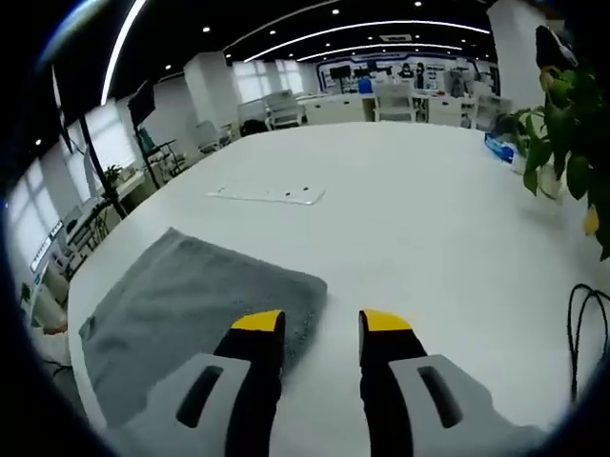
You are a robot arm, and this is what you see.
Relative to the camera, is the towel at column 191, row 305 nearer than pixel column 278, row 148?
Yes

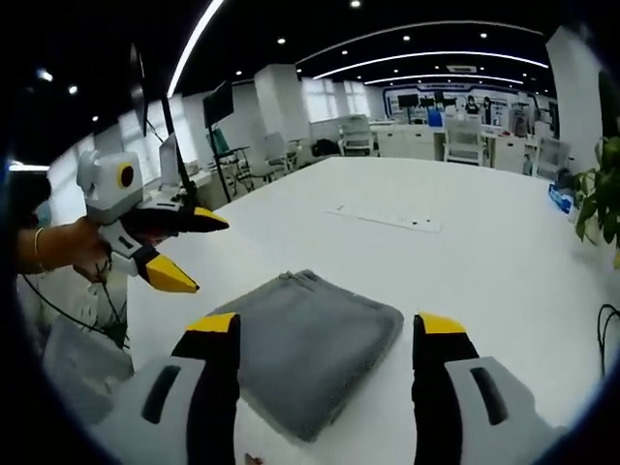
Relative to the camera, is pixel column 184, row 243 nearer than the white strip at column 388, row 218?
No

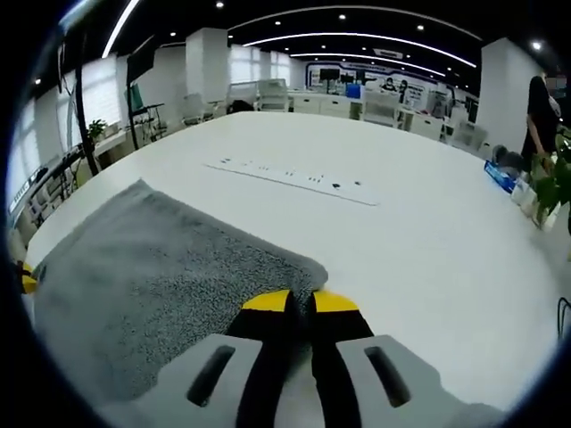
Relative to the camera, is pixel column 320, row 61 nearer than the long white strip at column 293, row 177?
No

